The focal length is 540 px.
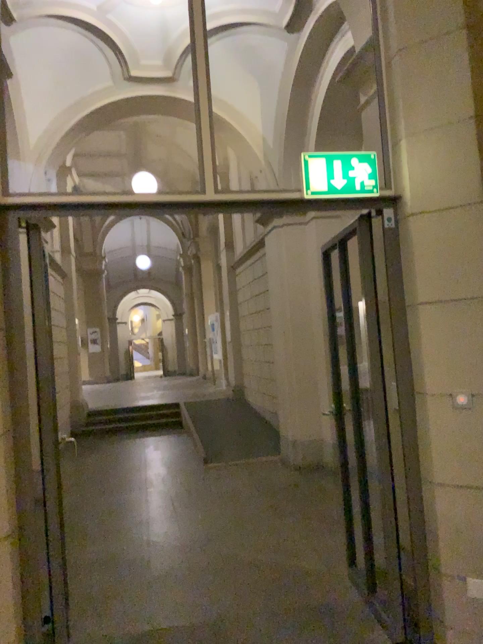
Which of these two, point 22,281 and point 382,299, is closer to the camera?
point 22,281

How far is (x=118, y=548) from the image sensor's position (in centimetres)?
399

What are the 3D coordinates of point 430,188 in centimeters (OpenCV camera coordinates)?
(84, -56, 238)

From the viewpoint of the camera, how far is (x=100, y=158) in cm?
238

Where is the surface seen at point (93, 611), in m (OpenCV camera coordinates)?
(-0.84, 1.69, 3.07)

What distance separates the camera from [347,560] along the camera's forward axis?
3180 mm

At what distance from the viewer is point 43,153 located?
91.7 inches

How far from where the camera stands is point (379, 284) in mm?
2617

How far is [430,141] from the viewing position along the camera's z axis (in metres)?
2.38

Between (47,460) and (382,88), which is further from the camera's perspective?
(382,88)

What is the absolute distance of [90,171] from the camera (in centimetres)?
237

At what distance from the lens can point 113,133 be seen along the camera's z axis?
2.40 m

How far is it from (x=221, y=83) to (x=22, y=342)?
147cm

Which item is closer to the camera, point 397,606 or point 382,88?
point 382,88

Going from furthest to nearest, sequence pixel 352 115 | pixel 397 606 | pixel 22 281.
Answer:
1. pixel 352 115
2. pixel 397 606
3. pixel 22 281

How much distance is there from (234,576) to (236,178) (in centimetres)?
245

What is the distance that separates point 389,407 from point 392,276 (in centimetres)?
63

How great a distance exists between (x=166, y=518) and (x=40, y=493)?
247cm

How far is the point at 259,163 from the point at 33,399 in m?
1.45

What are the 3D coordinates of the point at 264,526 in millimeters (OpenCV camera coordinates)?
(186, 1655, 4223)

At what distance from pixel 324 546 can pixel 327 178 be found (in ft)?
8.45

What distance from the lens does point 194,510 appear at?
4699 mm

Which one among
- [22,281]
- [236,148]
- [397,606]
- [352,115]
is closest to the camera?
[22,281]
